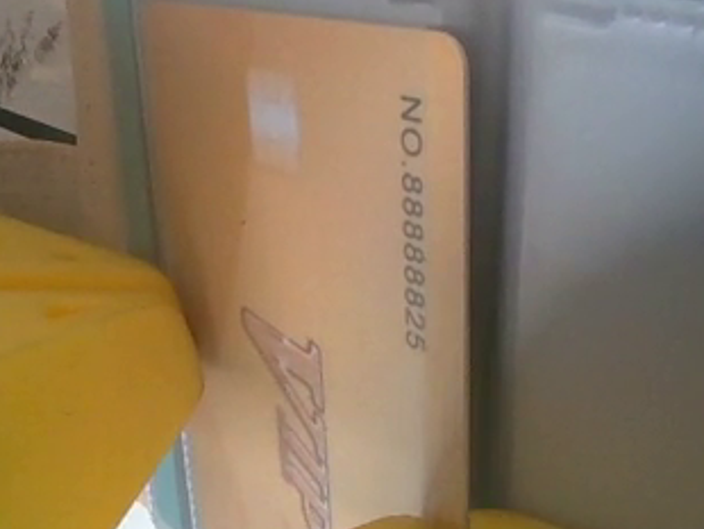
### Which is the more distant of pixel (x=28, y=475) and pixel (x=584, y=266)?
I think pixel (x=28, y=475).

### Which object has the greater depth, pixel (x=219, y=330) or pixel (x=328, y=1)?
pixel (x=219, y=330)

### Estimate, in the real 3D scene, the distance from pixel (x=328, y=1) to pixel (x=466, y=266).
About 1.2 in, straight-line.

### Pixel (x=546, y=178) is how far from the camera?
About 2.9 in from the camera.

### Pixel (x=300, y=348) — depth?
The depth is 4.2 in.

